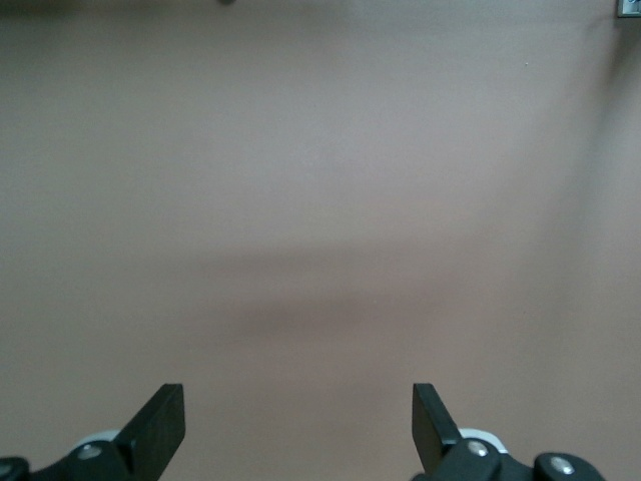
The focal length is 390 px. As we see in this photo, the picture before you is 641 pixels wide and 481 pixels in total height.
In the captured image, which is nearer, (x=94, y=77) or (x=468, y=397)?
(x=94, y=77)

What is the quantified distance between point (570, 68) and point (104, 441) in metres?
0.675

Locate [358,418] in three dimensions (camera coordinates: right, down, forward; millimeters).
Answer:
(52, 264, 589)

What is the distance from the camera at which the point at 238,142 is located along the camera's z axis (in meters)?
0.534

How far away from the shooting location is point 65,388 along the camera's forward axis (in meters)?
0.560

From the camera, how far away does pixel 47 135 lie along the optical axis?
52.0 cm

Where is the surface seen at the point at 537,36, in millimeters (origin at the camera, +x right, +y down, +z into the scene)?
(300, -292, 540)

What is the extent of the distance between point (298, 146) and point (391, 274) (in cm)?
22.4

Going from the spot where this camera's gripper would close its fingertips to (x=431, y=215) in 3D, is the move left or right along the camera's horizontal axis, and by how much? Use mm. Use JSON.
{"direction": "right", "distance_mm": 165}

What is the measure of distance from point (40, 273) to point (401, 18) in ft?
2.010

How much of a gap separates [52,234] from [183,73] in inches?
11.32

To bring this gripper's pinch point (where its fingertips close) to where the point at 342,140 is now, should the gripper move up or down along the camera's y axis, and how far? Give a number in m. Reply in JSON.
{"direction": "up", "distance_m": 0.207}

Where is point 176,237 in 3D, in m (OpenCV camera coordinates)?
(-0.206, -0.010, 0.544)

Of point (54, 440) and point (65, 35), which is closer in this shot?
point (65, 35)

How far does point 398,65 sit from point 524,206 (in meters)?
0.273

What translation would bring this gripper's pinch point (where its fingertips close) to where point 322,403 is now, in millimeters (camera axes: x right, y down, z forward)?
(8, 176, 419)

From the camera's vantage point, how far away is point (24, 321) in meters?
0.546

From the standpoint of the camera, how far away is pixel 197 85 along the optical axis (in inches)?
20.58

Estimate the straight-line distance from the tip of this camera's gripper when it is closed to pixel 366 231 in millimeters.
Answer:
407

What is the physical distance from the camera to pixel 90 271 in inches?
21.38

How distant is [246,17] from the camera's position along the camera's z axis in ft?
1.694

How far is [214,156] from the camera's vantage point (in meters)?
0.534

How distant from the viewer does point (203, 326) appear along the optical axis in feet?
1.838

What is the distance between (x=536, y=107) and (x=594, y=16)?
0.477 ft
